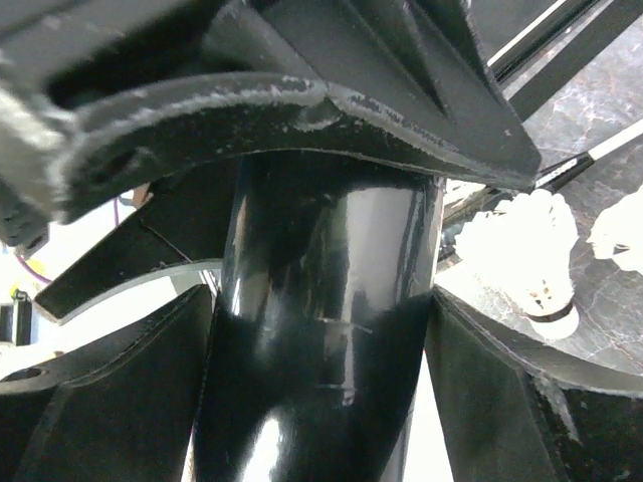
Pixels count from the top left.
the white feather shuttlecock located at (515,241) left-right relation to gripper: Right.
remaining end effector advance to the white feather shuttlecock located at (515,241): 0.080 m.
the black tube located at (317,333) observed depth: 0.106 m.
